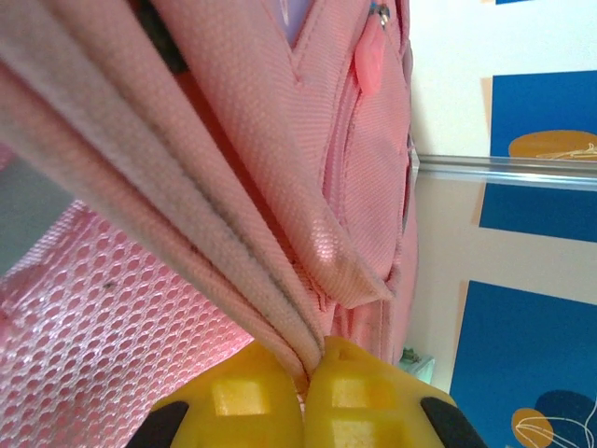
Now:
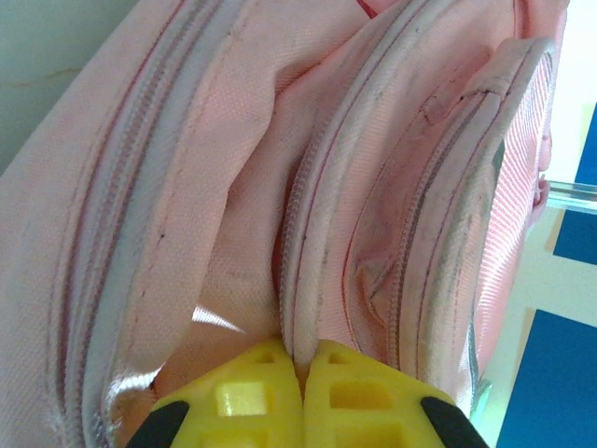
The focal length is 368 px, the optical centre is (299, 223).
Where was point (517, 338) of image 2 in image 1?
[454, 310]
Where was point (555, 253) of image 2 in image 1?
[480, 225]
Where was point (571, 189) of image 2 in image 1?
[488, 162]
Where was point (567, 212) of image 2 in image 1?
[488, 185]
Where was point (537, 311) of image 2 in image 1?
[470, 281]
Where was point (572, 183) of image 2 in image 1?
[488, 157]
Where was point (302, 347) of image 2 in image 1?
moved
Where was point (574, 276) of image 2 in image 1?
[499, 244]
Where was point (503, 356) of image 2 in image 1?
[443, 329]
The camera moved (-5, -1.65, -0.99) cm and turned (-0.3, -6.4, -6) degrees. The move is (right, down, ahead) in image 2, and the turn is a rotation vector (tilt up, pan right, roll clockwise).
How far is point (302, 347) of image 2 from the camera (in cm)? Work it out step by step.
Same point in image 1: it moved, so can't triangulate
Depth by eye: about 8.2 cm
